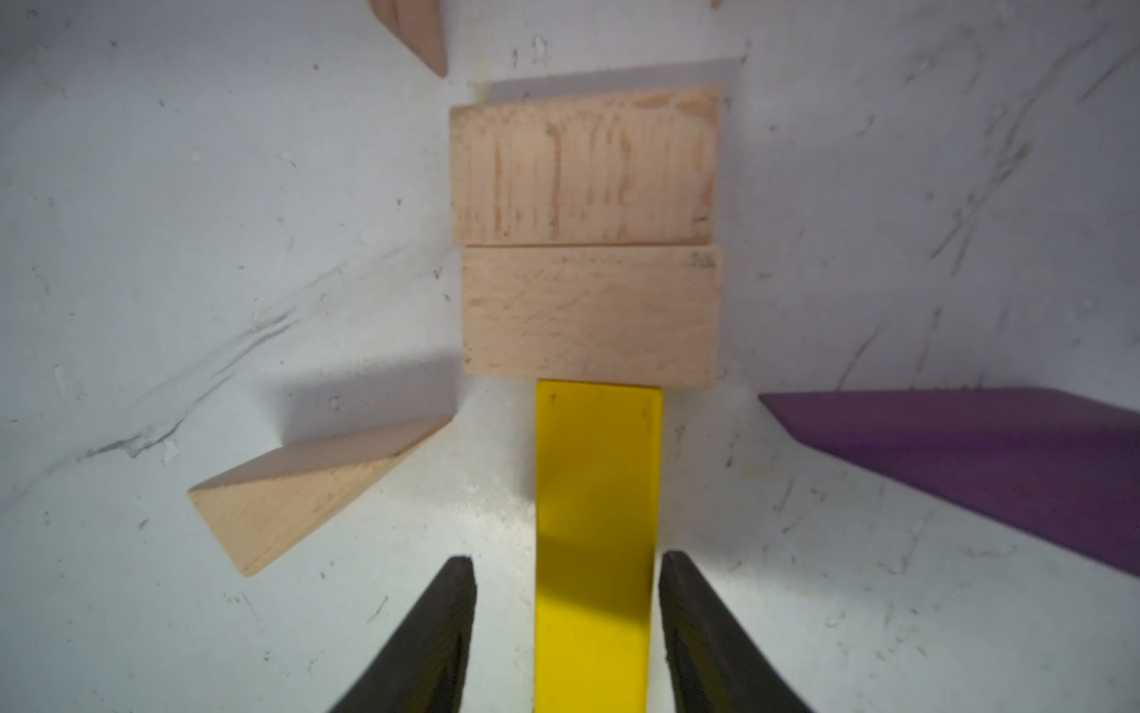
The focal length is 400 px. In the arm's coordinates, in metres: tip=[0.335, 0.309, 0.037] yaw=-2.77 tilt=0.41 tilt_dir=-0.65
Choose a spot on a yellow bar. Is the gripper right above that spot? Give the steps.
Yellow bar: pixel (595, 494)
Where the gripper would land: (571, 561)
Offset right in the picture ≈ 0.007 m
Offset up in the picture ≈ 0.018 m
Picture right, in the arm's axes = (cos(yaw), sin(yaw)) = (cos(-2.77), sin(-2.77)) = (-0.932, -0.363)
Picture up, in the arm's axes = (-sin(yaw), cos(yaw)) = (0.363, -0.932)
Move = offset right × picture right + offset up × picture up = 0.007 × (-0.932, -0.363) + 0.018 × (0.363, -0.932) = (0.000, -0.019) m
New position = tip + move = (0.335, 0.309) + (0.000, -0.019) = (0.335, 0.290) m
Length of the move = √(0.000² + (-0.019)²) = 0.019 m
Lined up (within 0.02 m)? 0.019 < 0.02, so yes
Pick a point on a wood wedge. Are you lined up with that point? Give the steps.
Wood wedge: pixel (309, 488)
Where the gripper would land: (571, 561)
Offset right in the picture ≈ -0.061 m
Offset up in the picture ≈ 0.019 m
Picture right, in the arm's axes = (cos(yaw), sin(yaw)) = (cos(-2.77), sin(-2.77)) = (-0.932, -0.363)
Picture up, in the arm's axes = (-sin(yaw), cos(yaw)) = (0.363, -0.932)
Move = offset right × picture right + offset up × picture up = -0.061 × (-0.932, -0.363) + 0.019 × (0.363, -0.932) = (0.064, 0.004) m
New position = tip + move = (0.335, 0.309) + (0.064, 0.004) = (0.399, 0.313) m
Length of the move = √(0.064² + 0.004²) = 0.064 m
Lined up (within 0.02 m)? 0.064 ≥ 0.02, so no
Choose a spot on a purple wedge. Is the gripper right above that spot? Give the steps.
Purple wedge: pixel (987, 456)
Where the gripper would land: (571, 561)
Offset right in the picture ≈ 0.075 m
Offset up in the picture ≈ 0.037 m
Picture right, in the arm's axes = (cos(yaw), sin(yaw)) = (cos(-2.77), sin(-2.77)) = (-0.932, -0.363)
Picture up, in the arm's axes = (-sin(yaw), cos(yaw)) = (0.363, -0.932)
Move = offset right × picture right + offset up × picture up = 0.075 × (-0.932, -0.363) + 0.037 × (0.363, -0.932) = (-0.056, -0.062) m
New position = tip + move = (0.335, 0.309) + (-0.056, -0.062) = (0.279, 0.247) m
Length of the move = √((-0.056)² + (-0.062)²) = 0.084 m
Lined up (within 0.02 m)? 0.084 ≥ 0.02, so no
